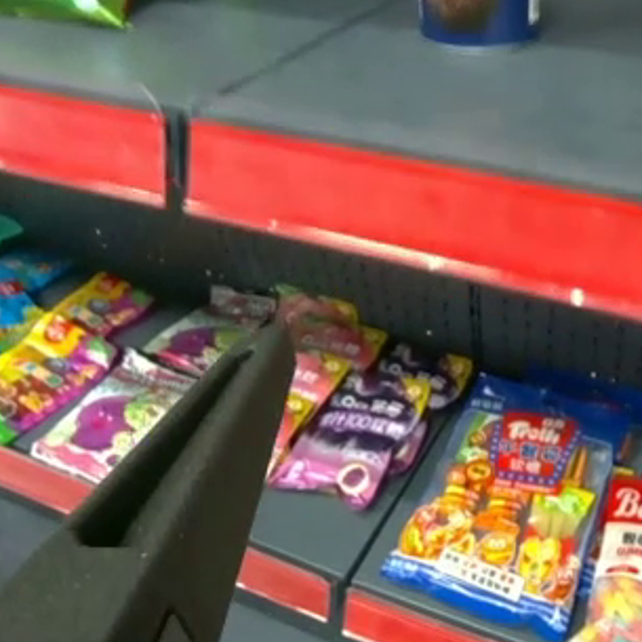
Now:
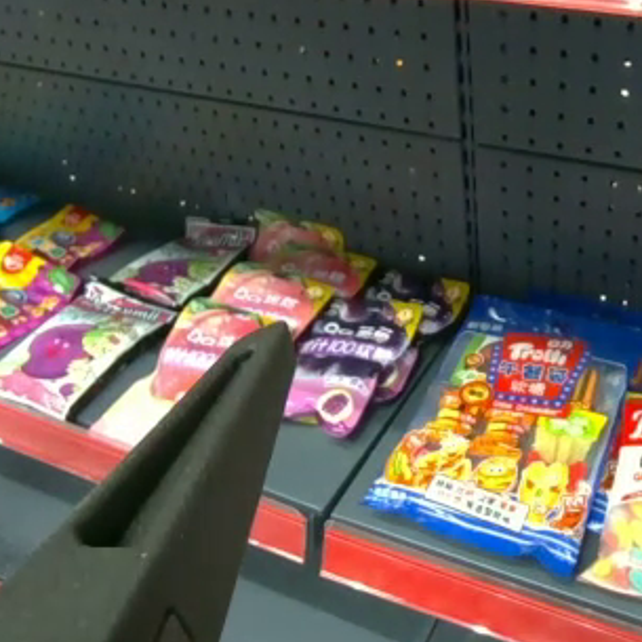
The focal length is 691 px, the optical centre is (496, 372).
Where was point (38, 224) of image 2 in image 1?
[74, 290]
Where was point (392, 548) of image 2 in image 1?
[405, 612]
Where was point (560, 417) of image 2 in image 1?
[553, 495]
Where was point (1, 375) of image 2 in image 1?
[52, 446]
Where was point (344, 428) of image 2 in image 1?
[362, 500]
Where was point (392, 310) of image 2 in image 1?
[403, 385]
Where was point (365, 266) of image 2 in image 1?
[377, 339]
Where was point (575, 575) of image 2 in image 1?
[565, 641]
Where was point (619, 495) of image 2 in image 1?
[604, 568]
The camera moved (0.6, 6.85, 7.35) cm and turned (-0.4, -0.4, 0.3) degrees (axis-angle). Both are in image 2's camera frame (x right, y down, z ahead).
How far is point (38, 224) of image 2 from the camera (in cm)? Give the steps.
Same point in image 1: (74, 290)
Lens distortion: small
Without the rotation = (74, 290) rotated by (0.4, 0.4, -0.3) degrees = (80, 288)
Shift in y = 288 - 224 = 64 px
Pixels from centre = 288 - 372 = -84 px
Depth = (focal length * move down - pixels from centre * move ahead) / shift = (691 * 6.85 - (-84) * 7.35) / 64 = (4733.35 - (-617.4)) / 64 = 5350.75 / 64 = 83.6 cm
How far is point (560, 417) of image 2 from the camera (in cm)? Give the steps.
Same point in image 1: (553, 495)
Lens distortion: small
Without the rotation = (553, 495) rotated by (0.4, 0.4, -0.3) degrees = (558, 490)
Shift in y = 490 - 417 = 73 px
Pixels from centre = 490 - 372 = 118 px
Depth = (focal length * move down - pixels from centre * move ahead) / shift = (691 * 6.85 - 118 * 7.35) / 73 = (4733.35 - 867.3) / 73 = 3866.05 / 73 = 53.0 cm
